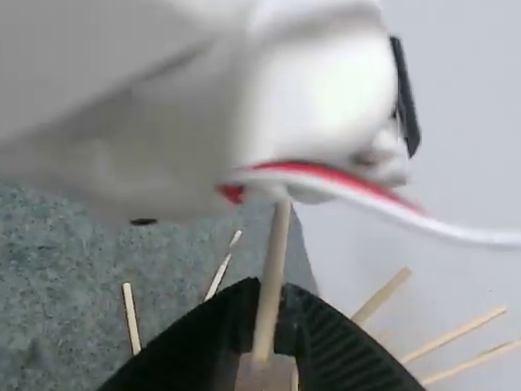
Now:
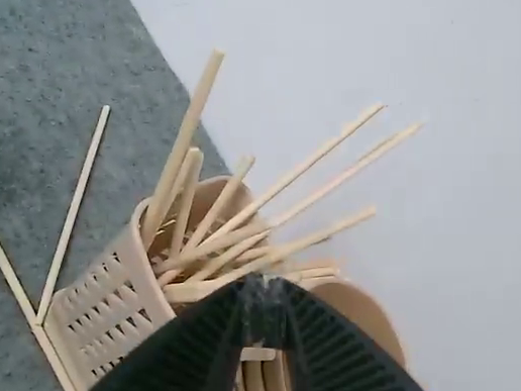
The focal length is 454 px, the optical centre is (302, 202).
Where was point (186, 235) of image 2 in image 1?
hidden
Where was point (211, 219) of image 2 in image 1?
hidden
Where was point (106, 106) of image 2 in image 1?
[239, 230]
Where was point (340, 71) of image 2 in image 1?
[448, 250]
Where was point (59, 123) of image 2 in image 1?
[202, 240]
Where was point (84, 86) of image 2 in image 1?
[226, 210]
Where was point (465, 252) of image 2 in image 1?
out of view
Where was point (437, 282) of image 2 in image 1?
out of view
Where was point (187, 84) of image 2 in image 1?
[301, 218]
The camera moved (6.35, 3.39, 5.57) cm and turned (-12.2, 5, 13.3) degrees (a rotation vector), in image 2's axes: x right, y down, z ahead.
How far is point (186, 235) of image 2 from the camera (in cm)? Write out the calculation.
Same point in image 1: hidden, so can't triangulate
Depth by eye ≈ 25.1 cm
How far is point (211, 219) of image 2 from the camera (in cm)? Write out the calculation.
Same point in image 1: hidden, so can't triangulate
Depth by eye ≈ 24.4 cm
